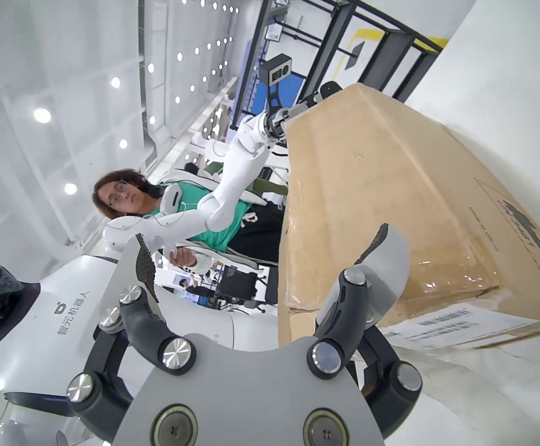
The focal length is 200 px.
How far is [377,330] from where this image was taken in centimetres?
8.4

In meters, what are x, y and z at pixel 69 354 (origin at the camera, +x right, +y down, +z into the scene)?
(-0.304, 0.215, 0.298)

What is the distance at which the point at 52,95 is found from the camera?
2439mm

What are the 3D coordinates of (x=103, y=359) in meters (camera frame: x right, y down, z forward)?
(-0.057, 0.051, 0.069)

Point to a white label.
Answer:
(456,324)

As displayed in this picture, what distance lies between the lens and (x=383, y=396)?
0.198 feet

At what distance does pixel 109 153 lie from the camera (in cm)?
371.9

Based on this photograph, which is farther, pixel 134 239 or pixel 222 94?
pixel 222 94

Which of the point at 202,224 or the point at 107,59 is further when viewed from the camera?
the point at 107,59

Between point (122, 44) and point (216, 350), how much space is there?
15.394ft

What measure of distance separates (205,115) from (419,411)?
252.94 inches

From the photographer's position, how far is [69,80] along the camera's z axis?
2.57 meters

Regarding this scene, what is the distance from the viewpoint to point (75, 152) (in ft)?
10.10

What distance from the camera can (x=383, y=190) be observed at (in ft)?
0.52

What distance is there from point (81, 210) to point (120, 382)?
4.76 m

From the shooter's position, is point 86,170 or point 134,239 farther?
point 86,170

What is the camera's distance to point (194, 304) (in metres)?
0.50

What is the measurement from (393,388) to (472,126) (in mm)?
356
